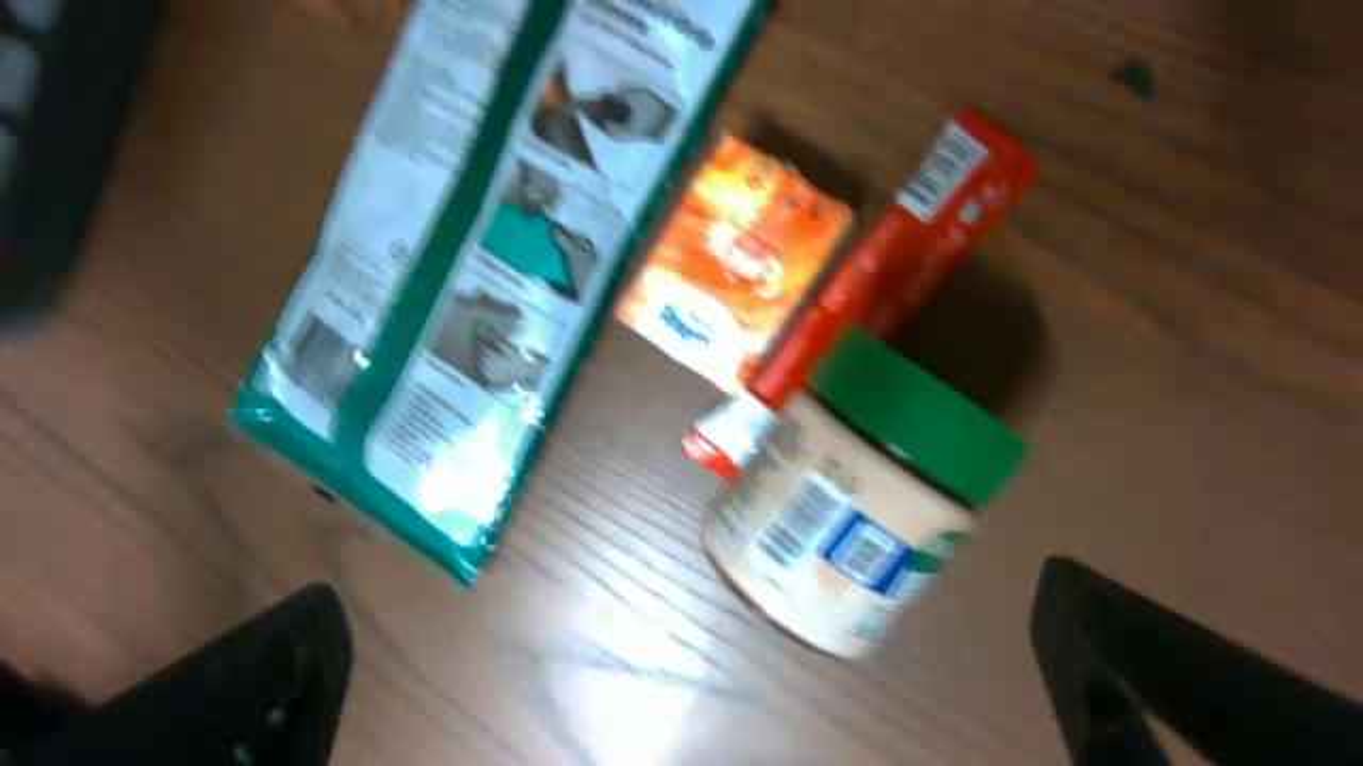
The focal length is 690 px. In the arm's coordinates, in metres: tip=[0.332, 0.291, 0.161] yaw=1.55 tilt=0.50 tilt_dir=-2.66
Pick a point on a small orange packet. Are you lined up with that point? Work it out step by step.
Small orange packet: at (746, 247)
Going straight down, the gripper lands at: (771, 502)
Error right in the image ≈ -0.013 m
Error up in the image ≈ 0.079 m
Image right, in the arm's axes = (cos(yaw), sin(yaw)) = (cos(1.55), sin(1.55)) = (0.021, 1.000)
Image up, in the arm's axes = (-sin(yaw), cos(yaw)) = (-1.000, 0.021)
Move = error right × image right + error up × image up = -0.013 × (0.021, 1.000) + 0.079 × (-1.000, 0.021) = (-0.079, -0.011) m
New position = tip + move = (0.332, 0.291) + (-0.079, -0.011) = (0.253, 0.280) m
Distance to move = √((-0.079)² + (-0.011)²) = 0.080 m
Lined up (within 0.02 m)? 0.080 ≥ 0.02, so no
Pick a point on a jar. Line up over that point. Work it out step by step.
Jar: at (840, 524)
Going straight down, the gripper lands at: (771, 502)
Error right in the image ≈ 0.019 m
Error up in the image ≈ -0.005 m
Image right, in the arm's axes = (cos(yaw), sin(yaw)) = (cos(1.55), sin(1.55)) = (0.021, 1.000)
Image up, in the arm's axes = (-sin(yaw), cos(yaw)) = (-1.000, 0.021)
Move = error right × image right + error up × image up = 0.019 × (0.021, 1.000) + (-0.005) × (-1.000, 0.021) = (0.005, 0.019) m
New position = tip + move = (0.332, 0.291) + (0.005, 0.019) = (0.337, 0.310) m
Distance to move = √(0.005² + 0.019²) = 0.01965 m
Lined up to begin with (within 0.02 m)? 0.01965 < 0.02, so yes
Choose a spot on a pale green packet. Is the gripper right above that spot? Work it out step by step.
Pale green packet: at (546, 98)
Going straight down, the gripper lands at: (771, 502)
Error right in the image ≈ -0.089 m
Error up in the image ≈ 0.140 m
Image right, in the arm's axes = (cos(yaw), sin(yaw)) = (cos(1.55), sin(1.55)) = (0.021, 1.000)
Image up, in the arm's axes = (-sin(yaw), cos(yaw)) = (-1.000, 0.021)
Move = error right × image right + error up × image up = -0.089 × (0.021, 1.000) + 0.140 × (-1.000, 0.021) = (-0.142, -0.086) m
New position = tip + move = (0.332, 0.291) + (-0.142, -0.086) = (0.190, 0.205) m
Distance to move = √((-0.142)² + (-0.086)²) = 0.166 m
Lined up (within 0.02 m)? 0.166 ≥ 0.02, so no
